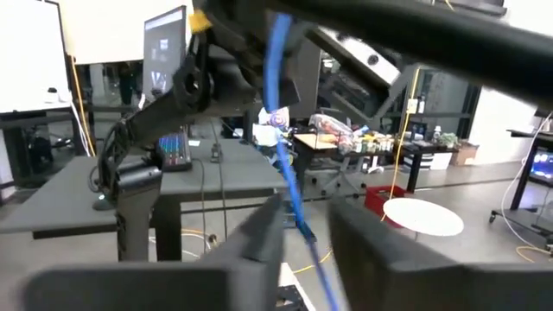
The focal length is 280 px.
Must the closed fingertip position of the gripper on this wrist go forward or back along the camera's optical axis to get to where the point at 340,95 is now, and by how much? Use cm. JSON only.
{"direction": "forward", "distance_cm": 3.9}

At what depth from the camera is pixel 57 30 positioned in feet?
7.431

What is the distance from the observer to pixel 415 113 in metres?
4.393

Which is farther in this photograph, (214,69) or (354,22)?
(214,69)

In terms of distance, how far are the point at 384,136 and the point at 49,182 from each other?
90.56 inches

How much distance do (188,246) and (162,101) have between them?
2052 millimetres

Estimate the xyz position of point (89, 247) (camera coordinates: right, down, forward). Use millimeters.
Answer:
(-1418, 671, 2035)

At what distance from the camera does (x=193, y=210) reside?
103.76 inches

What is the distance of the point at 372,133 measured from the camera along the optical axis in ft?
8.116

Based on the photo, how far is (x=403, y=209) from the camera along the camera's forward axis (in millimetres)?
1570

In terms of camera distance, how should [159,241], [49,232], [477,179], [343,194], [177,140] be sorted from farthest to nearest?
[477,179] → [343,194] → [177,140] → [159,241] → [49,232]

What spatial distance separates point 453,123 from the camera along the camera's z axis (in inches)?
190.58

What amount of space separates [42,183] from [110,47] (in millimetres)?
1457

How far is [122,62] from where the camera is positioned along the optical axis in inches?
109.63

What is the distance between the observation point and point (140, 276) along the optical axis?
3.5 centimetres

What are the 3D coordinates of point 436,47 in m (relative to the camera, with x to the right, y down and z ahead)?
(0.041, -0.029, 0.073)

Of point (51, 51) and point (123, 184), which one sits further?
point (51, 51)

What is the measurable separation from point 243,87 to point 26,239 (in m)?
2.668

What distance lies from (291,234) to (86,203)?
182.1 centimetres

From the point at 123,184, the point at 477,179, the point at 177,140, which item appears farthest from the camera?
the point at 477,179

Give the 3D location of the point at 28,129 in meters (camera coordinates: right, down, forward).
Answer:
(-2.324, -0.250, 2.527)

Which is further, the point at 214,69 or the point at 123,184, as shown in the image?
the point at 123,184

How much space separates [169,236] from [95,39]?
2.536 metres

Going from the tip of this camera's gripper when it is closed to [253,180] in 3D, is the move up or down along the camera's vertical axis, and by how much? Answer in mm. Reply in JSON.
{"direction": "down", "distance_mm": 60}

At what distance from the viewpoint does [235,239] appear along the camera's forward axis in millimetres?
68

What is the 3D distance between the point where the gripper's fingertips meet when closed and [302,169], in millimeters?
2382

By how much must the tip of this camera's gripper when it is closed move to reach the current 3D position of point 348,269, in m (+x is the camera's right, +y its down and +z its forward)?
(0.009, 0.015, -0.027)
